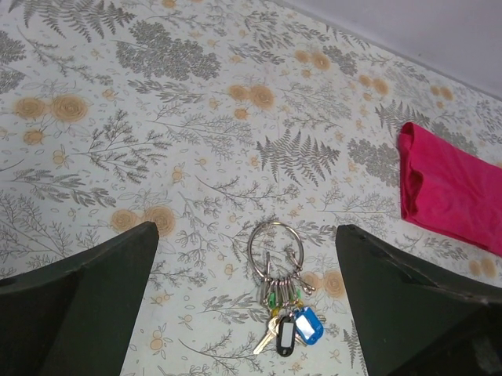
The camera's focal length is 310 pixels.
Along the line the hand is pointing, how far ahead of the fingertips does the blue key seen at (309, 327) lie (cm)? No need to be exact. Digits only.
4
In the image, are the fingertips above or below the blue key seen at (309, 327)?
above
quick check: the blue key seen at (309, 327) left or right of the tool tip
right
